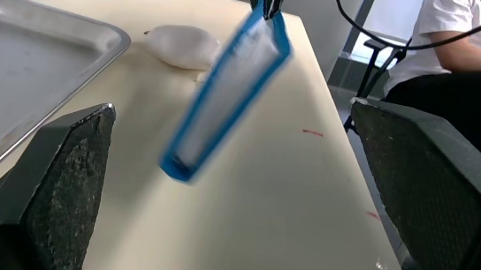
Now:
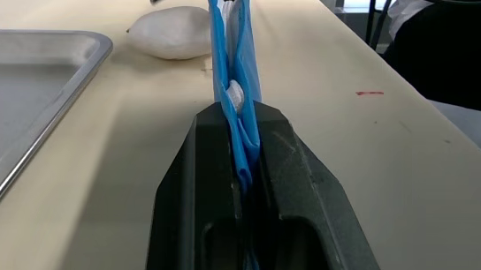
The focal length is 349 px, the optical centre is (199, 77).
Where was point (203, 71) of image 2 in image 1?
[195, 82]
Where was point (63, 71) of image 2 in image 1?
[86, 52]
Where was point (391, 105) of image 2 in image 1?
[323, 145]
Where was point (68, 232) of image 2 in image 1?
hidden
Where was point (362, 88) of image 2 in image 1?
[308, 127]
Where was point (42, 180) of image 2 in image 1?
hidden
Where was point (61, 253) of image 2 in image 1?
hidden
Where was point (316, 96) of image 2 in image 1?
[271, 124]
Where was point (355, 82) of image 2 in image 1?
[305, 122]
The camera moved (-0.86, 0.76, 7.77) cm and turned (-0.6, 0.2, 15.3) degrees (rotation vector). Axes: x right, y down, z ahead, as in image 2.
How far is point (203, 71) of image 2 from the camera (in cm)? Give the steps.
Same point in image 1: (195, 82)
Lens distortion: small
Without the rotation = (195, 82) rotated by (0.6, -0.2, -15.3) degrees = (195, 79)
Parallax in x = 195 − 203 = -8 px, too small to triangulate
Depth ≈ 29.1 cm
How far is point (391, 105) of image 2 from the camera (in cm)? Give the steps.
Same point in image 1: (323, 145)
Lens distortion: small
Without the rotation = (323, 145) rotated by (0.6, -0.2, -15.3) degrees = (334, 106)
Parallax in x = 334 − 391 = -57 px
Pixels from centre = 334 − 199 = 135 px
Depth = (focal length × move right − pixels from centre × move ahead) ÷ parallax = (349 × (-0.86) − 135 × 7.77) ÷ (-57) = (-300.14 − 1048.95) ÷ (-57) = -1349.09 ÷ (-57) = 23.7 cm
